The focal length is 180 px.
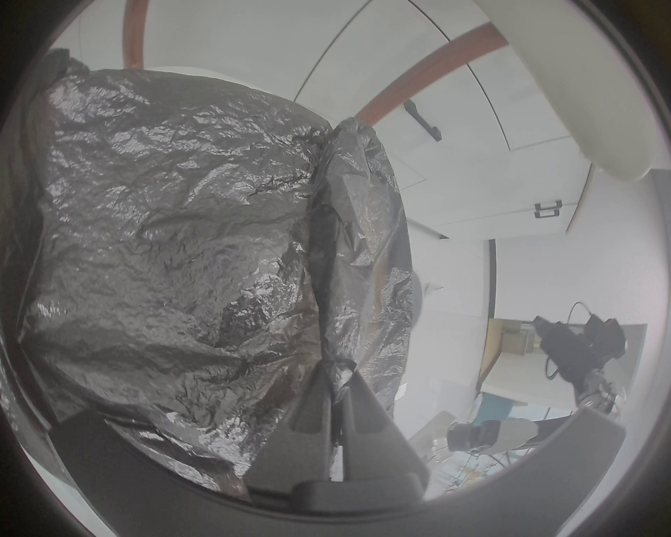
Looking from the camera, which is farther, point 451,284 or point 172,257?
point 451,284

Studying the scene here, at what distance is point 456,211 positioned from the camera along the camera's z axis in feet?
1.919

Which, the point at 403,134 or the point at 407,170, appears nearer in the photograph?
the point at 403,134

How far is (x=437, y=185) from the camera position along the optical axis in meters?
0.437

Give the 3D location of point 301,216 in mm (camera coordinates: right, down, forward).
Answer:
(-21, -33, 112)

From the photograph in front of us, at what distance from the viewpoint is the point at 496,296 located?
1879mm

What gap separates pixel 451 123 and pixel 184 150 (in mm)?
373

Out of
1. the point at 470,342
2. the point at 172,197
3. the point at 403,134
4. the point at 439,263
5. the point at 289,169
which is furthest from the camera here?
the point at 470,342

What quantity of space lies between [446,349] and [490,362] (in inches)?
91.02

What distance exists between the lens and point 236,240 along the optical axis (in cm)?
8.9

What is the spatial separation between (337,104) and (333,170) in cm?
23.6

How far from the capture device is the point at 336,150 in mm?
105

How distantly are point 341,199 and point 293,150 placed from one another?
5.7cm

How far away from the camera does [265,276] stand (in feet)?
0.316

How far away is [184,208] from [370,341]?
154mm

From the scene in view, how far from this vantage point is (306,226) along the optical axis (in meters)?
0.112

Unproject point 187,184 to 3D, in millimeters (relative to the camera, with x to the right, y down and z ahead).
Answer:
(-78, -45, 75)

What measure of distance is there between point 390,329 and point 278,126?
0.600ft

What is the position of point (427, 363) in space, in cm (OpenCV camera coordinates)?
(60.2, 61.0, 100.8)

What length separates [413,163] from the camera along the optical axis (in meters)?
0.360

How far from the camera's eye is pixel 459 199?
489 millimetres

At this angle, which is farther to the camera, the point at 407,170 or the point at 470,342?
the point at 470,342

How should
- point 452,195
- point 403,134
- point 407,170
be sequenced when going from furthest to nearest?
point 452,195 > point 407,170 > point 403,134
